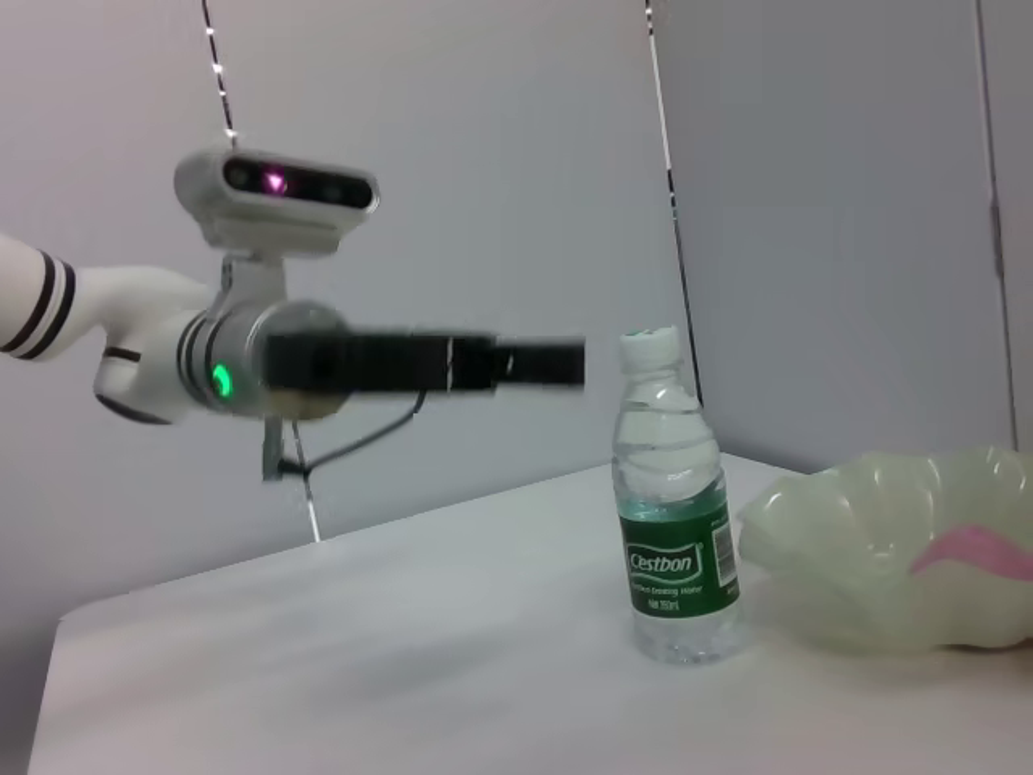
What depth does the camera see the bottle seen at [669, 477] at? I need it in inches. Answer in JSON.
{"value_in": 20.0}
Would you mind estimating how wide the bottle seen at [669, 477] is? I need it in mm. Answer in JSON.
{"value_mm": 57}
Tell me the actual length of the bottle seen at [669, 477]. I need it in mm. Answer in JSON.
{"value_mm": 178}
